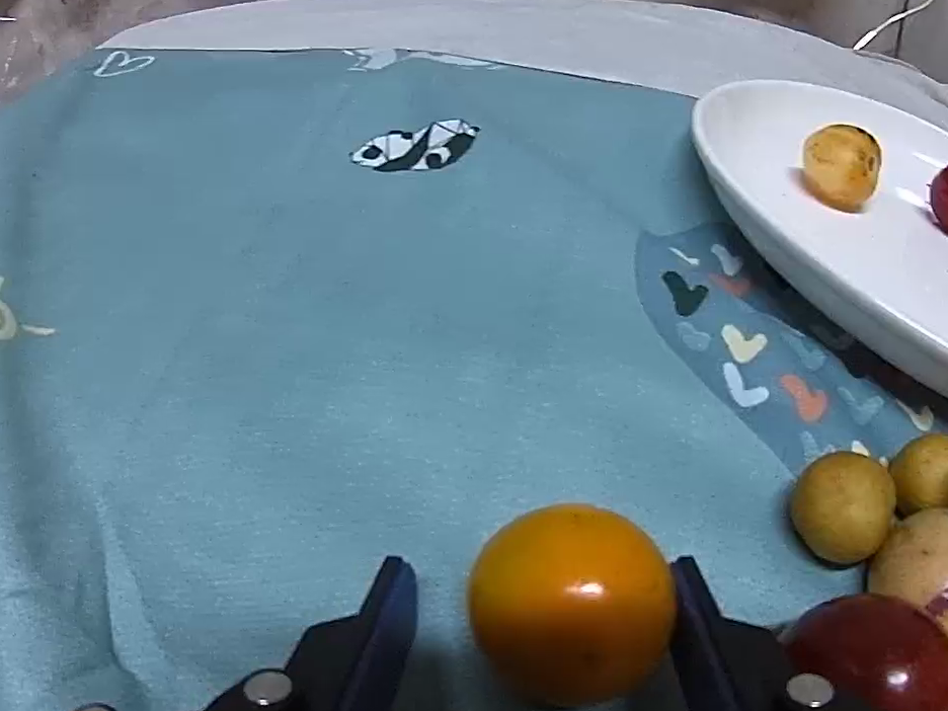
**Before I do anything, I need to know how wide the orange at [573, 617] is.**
Approximately 3.6cm.

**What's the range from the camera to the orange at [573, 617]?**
It's roughly 9.6cm from the lens.

